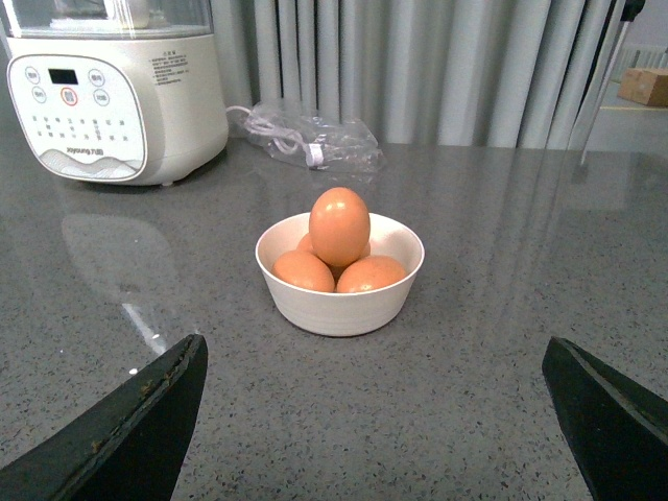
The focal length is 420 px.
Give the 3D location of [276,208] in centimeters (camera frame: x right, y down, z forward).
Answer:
(-6.7, -5.4, 47.1)

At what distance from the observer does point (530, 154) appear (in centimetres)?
65.6

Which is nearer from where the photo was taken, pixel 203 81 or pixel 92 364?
pixel 92 364

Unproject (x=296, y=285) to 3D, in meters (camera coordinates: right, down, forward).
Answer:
(-0.025, 0.019, 0.272)

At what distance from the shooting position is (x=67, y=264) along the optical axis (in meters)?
0.364

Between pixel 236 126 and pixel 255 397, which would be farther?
pixel 236 126

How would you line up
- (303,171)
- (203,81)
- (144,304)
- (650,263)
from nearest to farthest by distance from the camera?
(144,304) < (650,263) < (203,81) < (303,171)

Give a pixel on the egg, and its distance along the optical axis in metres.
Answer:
(340, 225), 0.279 metres

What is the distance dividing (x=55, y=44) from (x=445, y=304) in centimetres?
45.3

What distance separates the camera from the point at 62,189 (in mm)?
512

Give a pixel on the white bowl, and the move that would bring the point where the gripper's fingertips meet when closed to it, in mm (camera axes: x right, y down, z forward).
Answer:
(340, 310), offset (-4, 12, 159)

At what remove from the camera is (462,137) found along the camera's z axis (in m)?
0.694

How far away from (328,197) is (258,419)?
0.148 meters

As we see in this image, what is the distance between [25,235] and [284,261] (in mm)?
299

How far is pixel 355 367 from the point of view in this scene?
0.261m

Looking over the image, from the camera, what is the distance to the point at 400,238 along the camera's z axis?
327 millimetres

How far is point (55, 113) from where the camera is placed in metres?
0.446

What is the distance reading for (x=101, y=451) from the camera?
0.205 feet

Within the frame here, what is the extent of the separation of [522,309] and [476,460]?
143 mm
